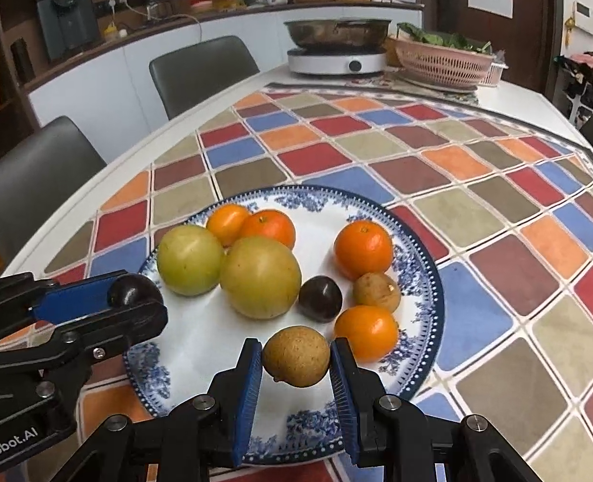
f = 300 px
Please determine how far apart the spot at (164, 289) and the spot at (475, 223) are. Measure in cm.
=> 26.2
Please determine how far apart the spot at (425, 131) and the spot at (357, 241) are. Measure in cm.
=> 28.0
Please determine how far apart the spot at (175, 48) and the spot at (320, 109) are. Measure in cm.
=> 93.5
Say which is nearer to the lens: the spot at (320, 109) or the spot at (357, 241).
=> spot at (357, 241)
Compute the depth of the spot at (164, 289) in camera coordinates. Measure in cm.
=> 20.1
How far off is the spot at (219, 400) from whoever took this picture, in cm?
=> 7.8
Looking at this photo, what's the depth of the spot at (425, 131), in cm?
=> 36.6
